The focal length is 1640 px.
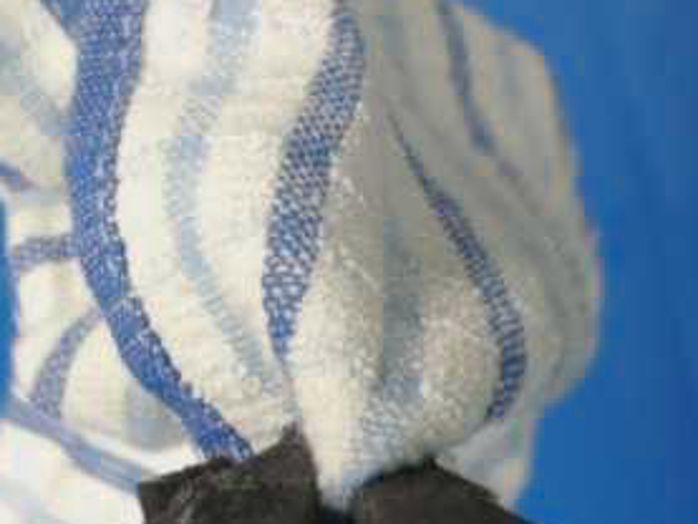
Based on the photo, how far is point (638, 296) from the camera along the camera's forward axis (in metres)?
0.552

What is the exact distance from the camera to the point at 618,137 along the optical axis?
586 mm

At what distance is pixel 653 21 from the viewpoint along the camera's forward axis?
0.615m

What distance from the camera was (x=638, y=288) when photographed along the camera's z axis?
553 mm
